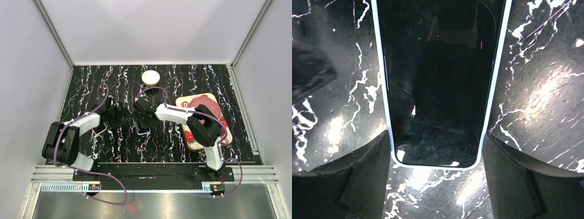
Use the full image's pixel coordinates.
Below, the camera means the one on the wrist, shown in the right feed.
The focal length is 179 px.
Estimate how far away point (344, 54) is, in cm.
13.6
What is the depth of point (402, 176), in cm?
19.6
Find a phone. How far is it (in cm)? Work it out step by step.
Position in the image: (438, 68)
Endpoints: (383, 85), (494, 85)
Span in the image = 494 - 383 = 111 px
Real span: about 7.5 cm
Depth = focal length * real span / span in the image = 179 * 7.5 / 111 = 12.1 cm
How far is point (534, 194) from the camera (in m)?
0.065
